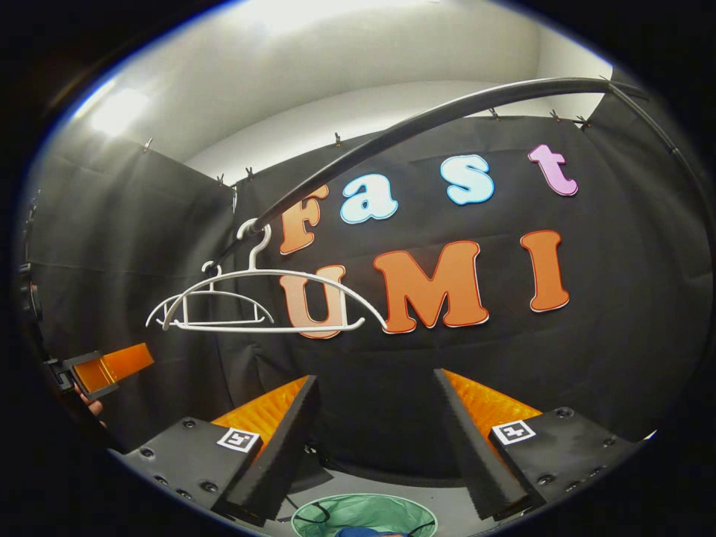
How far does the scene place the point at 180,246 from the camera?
866mm

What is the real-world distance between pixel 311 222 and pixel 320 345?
1.887 feet

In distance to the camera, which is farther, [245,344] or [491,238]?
[245,344]

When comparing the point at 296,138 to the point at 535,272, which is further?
the point at 296,138

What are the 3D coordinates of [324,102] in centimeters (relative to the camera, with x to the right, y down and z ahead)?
(-37.1, -194.6, 188.5)

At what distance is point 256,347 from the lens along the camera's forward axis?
101.1cm

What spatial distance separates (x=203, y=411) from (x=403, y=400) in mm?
889

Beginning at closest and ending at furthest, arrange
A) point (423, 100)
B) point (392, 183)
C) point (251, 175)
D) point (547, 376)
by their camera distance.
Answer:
point (547, 376)
point (392, 183)
point (251, 175)
point (423, 100)

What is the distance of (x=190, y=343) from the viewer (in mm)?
782

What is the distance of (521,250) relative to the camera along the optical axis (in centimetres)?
65.1

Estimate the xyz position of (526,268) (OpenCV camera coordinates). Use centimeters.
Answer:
(54.4, -0.2, 63.4)

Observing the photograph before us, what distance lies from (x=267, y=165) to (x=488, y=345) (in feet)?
4.946

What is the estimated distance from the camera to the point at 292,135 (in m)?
1.783

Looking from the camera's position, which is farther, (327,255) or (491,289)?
(327,255)

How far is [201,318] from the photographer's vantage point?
0.831m

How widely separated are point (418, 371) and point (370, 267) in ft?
1.457

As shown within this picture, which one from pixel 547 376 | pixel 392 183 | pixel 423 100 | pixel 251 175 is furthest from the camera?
pixel 423 100

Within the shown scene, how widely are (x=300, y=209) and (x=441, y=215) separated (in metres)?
0.610

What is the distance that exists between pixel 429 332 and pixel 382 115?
1888 millimetres

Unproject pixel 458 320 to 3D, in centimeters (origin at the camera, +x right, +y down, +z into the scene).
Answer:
(31.7, 18.6, 69.5)

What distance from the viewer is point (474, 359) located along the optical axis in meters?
0.651

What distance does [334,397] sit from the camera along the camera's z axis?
828 mm

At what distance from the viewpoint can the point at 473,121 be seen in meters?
0.816
